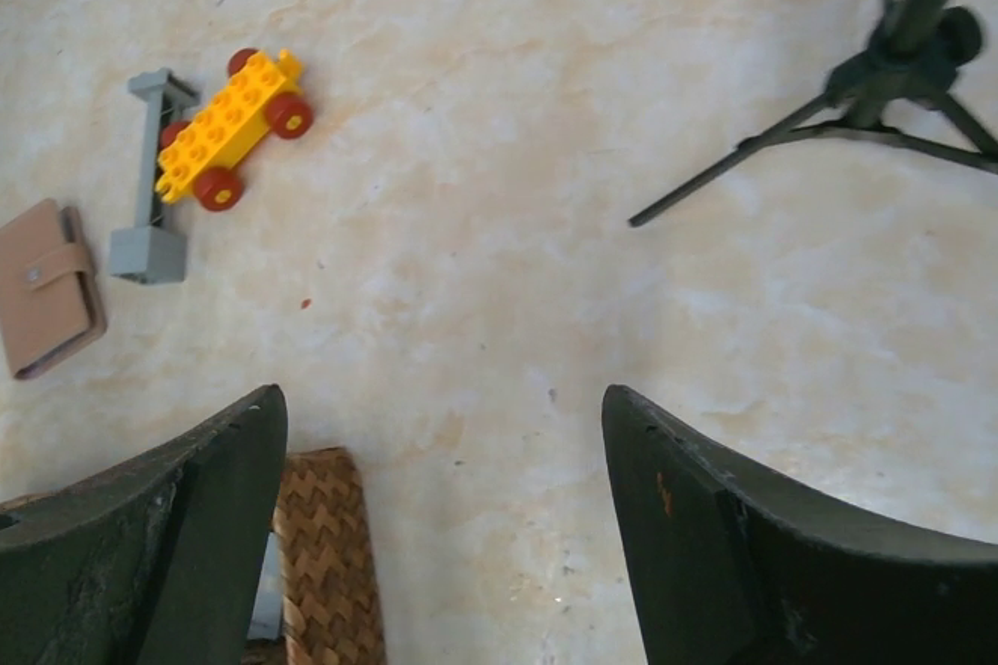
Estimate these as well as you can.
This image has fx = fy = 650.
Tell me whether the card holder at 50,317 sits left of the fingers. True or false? true
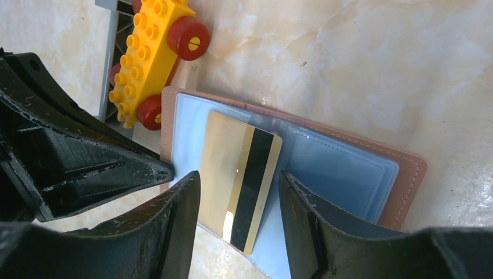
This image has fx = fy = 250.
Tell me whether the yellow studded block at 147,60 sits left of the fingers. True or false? true
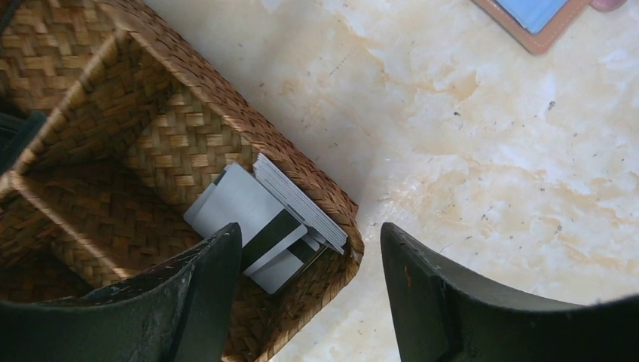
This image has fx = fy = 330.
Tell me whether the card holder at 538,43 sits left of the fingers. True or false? false
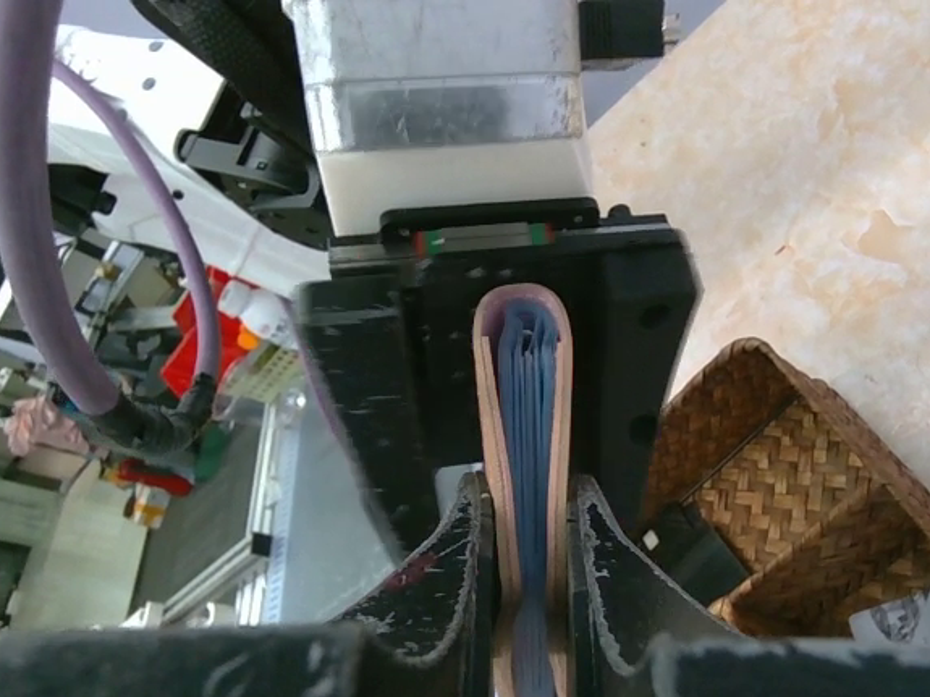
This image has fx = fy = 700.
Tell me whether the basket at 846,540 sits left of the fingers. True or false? false
